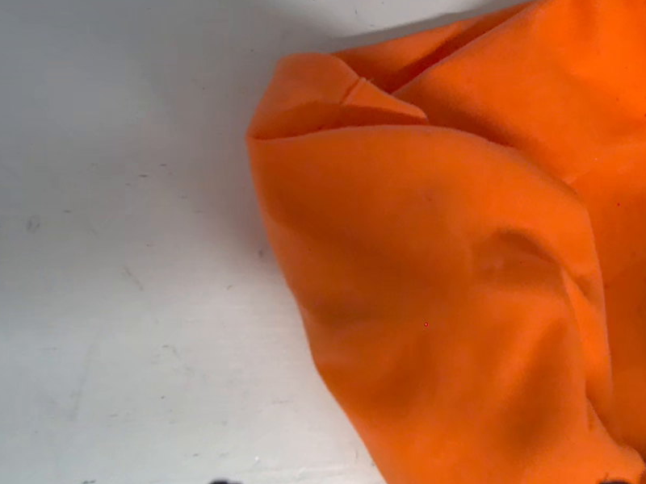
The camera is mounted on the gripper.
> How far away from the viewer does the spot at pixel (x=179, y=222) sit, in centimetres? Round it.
The depth is 19 cm.
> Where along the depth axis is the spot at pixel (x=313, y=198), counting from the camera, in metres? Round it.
Close to 0.17 m.
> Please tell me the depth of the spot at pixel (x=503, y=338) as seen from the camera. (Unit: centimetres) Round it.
That's 16 cm.
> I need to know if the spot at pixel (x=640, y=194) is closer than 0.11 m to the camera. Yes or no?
no
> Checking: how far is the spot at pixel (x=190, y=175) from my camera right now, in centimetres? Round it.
Its depth is about 19 cm.
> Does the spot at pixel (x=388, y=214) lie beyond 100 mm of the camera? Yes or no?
yes
